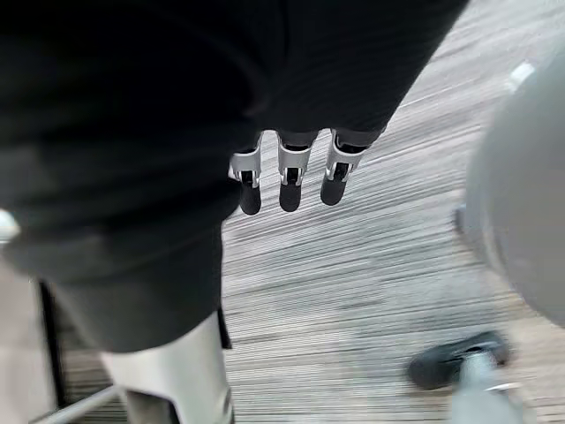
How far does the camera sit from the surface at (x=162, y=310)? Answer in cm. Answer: 6.0 centimeters
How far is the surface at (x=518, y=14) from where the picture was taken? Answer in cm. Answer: 43.8 centimeters
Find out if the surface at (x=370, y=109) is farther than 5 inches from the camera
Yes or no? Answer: no
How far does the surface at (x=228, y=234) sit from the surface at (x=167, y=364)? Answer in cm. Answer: 63.3 centimeters
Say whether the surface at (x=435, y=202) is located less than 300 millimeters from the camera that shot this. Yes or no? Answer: no
